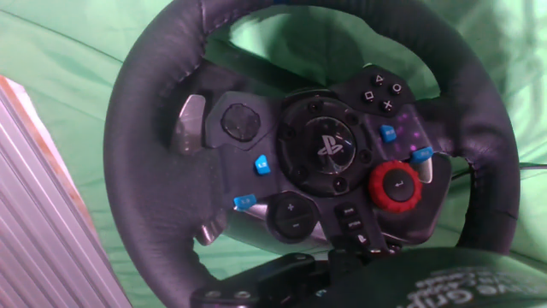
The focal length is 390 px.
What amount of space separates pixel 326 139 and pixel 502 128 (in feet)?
0.42

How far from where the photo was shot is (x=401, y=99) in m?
0.28

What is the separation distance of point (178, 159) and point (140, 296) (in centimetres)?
45.3

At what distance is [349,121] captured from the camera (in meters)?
0.27

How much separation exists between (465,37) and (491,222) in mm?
200

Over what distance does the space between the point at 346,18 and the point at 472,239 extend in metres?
0.23

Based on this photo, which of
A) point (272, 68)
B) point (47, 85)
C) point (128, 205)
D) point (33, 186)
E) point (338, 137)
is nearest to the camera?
point (128, 205)

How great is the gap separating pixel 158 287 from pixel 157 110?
0.10m

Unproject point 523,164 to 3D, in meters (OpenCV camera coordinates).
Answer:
(0.274, 0.010, 0.435)

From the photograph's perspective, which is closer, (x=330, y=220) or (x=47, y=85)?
(x=330, y=220)

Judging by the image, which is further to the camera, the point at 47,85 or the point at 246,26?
the point at 47,85

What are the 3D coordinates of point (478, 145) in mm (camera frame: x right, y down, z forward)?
(142, -8, 277)

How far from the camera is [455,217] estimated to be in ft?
1.56

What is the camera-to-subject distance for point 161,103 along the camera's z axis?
239mm

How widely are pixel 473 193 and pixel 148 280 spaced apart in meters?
0.23

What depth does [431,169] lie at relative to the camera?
1.023ft

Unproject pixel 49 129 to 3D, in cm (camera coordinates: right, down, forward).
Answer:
(-27.3, -3.1, 46.3)

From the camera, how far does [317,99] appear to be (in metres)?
0.27

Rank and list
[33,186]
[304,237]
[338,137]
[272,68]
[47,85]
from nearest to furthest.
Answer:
[304,237] < [338,137] < [272,68] < [47,85] < [33,186]

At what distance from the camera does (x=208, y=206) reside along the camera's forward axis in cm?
23.1

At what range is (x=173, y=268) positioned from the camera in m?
0.21

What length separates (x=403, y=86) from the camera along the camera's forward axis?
11.23 inches

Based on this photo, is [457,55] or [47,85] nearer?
[457,55]
